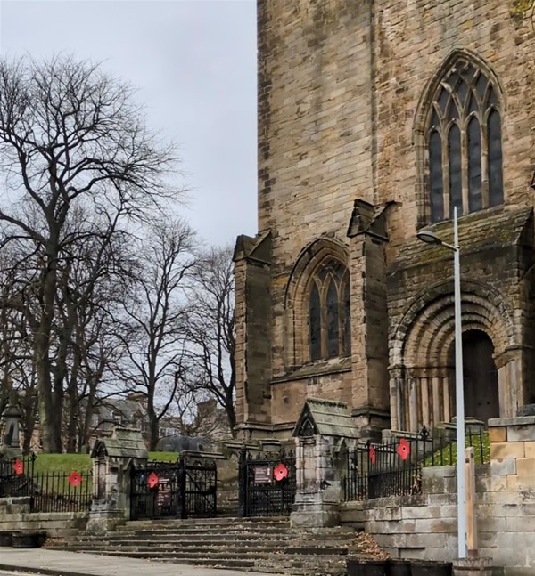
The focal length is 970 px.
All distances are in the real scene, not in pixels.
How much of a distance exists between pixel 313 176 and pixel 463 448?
16753 mm

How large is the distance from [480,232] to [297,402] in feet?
26.3

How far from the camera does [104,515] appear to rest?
22.6 m

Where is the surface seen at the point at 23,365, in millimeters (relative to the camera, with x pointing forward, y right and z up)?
(40219, -10114, -3217)

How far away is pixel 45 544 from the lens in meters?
22.8

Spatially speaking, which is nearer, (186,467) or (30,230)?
(186,467)

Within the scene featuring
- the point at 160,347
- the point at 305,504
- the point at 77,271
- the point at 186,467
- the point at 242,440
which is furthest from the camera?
the point at 160,347

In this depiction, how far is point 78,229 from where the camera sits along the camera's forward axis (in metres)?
37.5

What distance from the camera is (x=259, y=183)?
104 ft

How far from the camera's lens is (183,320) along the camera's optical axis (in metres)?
48.1

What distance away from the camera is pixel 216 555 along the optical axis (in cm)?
1805

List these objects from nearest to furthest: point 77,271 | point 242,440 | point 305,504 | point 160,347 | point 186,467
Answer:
point 305,504, point 186,467, point 242,440, point 77,271, point 160,347

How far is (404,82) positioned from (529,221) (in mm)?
6502

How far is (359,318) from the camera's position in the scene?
1049 inches

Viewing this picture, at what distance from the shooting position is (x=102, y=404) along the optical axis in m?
39.9

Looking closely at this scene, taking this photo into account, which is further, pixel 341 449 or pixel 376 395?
pixel 376 395

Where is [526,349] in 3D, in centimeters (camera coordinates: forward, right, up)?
(2319, 619, -147)

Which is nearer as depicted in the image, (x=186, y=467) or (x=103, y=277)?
(x=186, y=467)

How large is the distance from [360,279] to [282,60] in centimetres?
910

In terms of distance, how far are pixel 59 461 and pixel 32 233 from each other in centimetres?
764

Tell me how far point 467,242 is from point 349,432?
7.91 m

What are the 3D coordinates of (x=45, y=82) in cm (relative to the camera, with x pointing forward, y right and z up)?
(3250, -746, 690)

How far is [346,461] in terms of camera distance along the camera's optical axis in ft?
61.8
